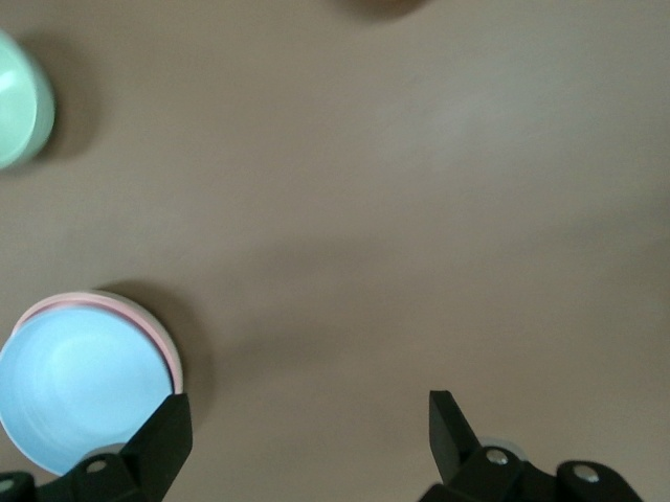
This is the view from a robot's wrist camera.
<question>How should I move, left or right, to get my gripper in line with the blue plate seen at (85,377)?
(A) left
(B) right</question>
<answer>A</answer>
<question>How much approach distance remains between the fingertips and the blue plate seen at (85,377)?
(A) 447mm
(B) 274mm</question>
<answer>B</answer>
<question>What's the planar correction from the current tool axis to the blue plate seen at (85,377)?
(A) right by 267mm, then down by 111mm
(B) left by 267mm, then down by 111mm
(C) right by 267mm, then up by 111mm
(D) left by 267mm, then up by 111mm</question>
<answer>B</answer>
